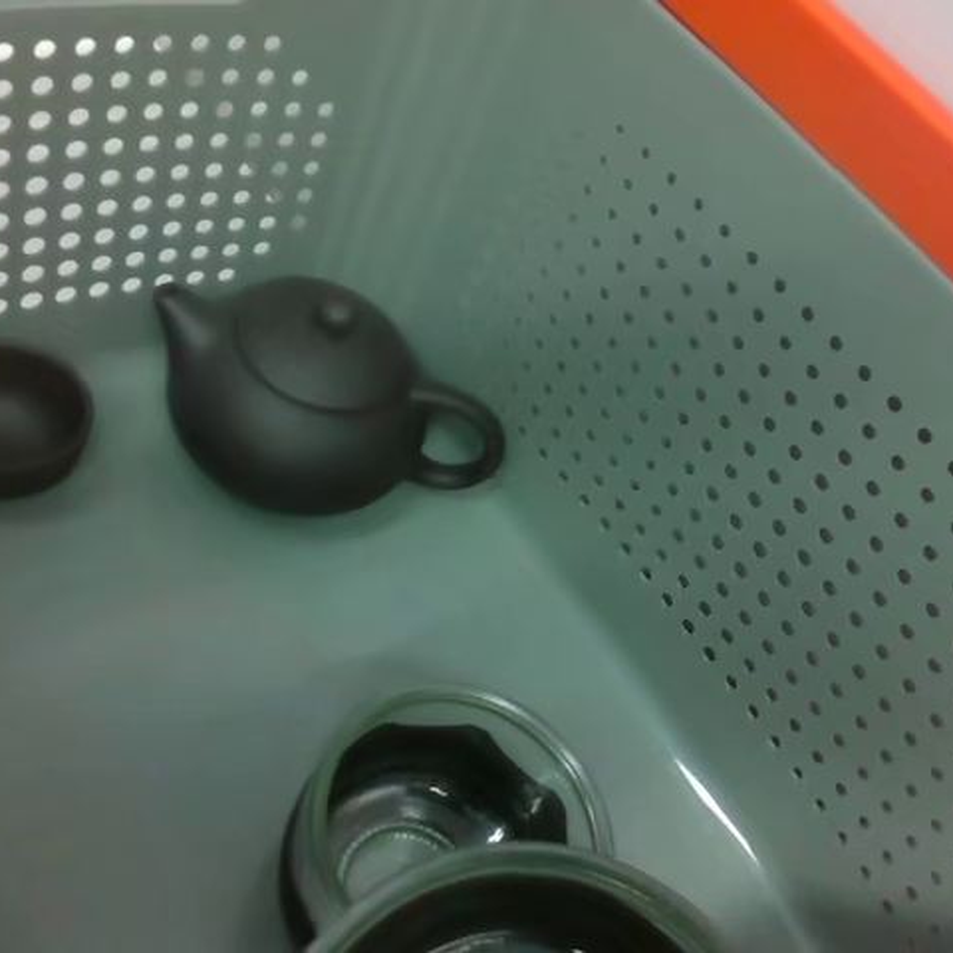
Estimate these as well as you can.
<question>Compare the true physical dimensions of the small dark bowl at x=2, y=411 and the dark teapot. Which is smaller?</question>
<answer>the small dark bowl</answer>
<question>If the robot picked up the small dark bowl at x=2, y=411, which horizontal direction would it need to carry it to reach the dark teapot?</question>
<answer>right</answer>
